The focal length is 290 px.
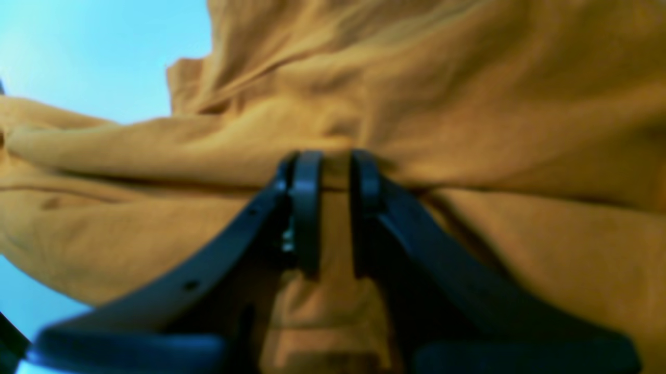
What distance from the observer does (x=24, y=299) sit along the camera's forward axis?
0.672 ft

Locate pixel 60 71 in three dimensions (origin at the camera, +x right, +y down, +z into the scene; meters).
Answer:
(-0.193, -0.082, 0.198)

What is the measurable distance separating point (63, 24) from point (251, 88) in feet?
0.601

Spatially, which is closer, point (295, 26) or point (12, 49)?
point (295, 26)

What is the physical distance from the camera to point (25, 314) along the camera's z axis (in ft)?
0.670

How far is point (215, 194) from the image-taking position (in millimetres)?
139

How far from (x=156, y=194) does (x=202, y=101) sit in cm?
5.5

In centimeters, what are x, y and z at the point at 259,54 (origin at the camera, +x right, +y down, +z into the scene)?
(-3.5, -6.2, 13.2)

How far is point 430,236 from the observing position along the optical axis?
71 millimetres

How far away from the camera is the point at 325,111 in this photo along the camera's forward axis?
0.121 meters

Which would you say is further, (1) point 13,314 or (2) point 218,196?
(1) point 13,314

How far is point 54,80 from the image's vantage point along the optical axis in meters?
0.201

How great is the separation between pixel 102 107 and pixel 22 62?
4.53 inches

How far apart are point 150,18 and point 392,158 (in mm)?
168

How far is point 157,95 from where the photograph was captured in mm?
162

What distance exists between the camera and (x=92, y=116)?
0.182m

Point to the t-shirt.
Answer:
[468, 103]

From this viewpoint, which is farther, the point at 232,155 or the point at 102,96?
the point at 102,96
